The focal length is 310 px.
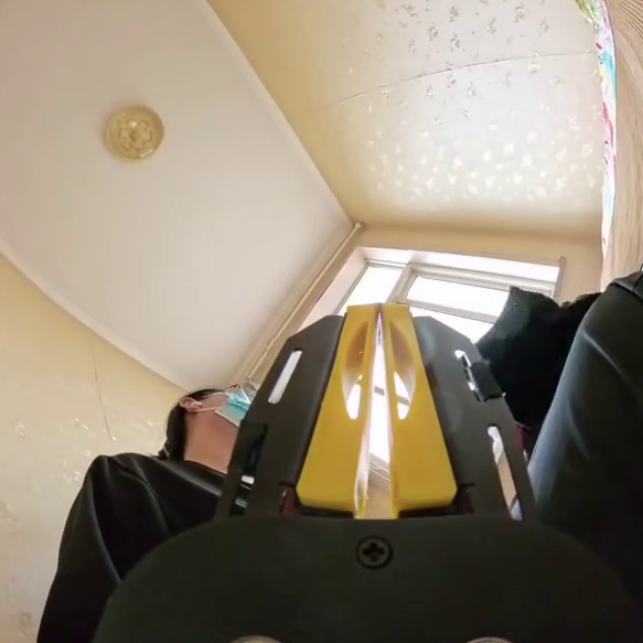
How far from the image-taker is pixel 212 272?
2.578 m

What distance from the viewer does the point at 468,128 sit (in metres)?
1.608

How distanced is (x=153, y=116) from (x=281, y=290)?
192.9 centimetres

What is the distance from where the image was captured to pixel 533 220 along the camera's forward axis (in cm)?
184.9

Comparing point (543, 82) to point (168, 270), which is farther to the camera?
point (168, 270)

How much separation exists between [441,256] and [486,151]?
3.203 feet

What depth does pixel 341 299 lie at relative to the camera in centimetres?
313.6

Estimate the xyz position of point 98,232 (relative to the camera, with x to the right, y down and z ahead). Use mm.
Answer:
(-1671, -631, 1942)

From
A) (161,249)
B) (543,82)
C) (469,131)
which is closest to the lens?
(543,82)

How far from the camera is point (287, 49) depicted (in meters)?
1.768

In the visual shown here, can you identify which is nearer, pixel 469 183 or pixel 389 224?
pixel 469 183

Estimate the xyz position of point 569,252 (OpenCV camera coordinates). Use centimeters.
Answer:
(172.0, -49.0, 167.5)

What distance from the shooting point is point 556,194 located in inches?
61.44

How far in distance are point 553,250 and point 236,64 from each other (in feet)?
9.541

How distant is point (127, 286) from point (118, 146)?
1.047m

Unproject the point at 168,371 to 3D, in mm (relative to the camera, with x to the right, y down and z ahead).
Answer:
(-1353, 430, 2557)

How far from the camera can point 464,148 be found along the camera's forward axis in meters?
1.751

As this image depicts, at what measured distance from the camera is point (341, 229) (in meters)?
3.275

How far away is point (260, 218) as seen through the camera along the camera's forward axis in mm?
2690

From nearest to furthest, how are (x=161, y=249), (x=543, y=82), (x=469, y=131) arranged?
(x=543, y=82), (x=469, y=131), (x=161, y=249)

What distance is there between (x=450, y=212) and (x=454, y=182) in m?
0.317

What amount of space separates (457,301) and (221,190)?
2152 mm

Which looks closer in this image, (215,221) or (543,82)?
(543,82)
